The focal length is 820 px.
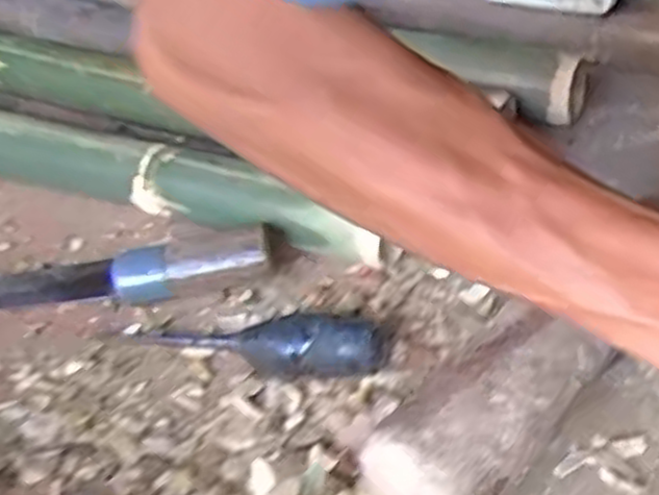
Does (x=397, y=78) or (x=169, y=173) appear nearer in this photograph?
(x=397, y=78)

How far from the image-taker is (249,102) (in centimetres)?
26.3

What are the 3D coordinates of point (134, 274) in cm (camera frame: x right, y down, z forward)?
(-13.0, 1.8, 55.3)

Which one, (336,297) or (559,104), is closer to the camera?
(336,297)

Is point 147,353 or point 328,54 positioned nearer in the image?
point 328,54

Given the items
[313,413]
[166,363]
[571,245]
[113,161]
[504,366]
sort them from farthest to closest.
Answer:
[113,161] > [166,363] > [313,413] > [504,366] > [571,245]

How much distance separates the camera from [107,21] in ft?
2.710

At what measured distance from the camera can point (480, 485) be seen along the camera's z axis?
0.374 metres

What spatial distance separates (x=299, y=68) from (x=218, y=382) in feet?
0.963

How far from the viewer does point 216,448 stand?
47.1 centimetres

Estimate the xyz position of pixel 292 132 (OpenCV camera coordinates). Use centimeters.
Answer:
(-1.2, -3.6, 26.0)

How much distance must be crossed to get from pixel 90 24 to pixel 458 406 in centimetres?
59.8

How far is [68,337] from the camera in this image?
557 mm

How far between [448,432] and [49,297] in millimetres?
322

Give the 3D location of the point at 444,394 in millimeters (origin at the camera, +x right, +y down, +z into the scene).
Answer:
(57, 73, 403)

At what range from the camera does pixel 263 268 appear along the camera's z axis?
54.4cm

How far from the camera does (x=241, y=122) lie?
0.270 meters

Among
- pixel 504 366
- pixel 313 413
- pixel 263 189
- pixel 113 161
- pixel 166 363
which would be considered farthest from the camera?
pixel 113 161

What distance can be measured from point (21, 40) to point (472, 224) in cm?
69.9

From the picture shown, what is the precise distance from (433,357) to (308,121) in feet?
0.916

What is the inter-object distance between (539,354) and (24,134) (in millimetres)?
488

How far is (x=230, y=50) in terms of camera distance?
268 mm

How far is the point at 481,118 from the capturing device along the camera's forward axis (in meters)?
0.265
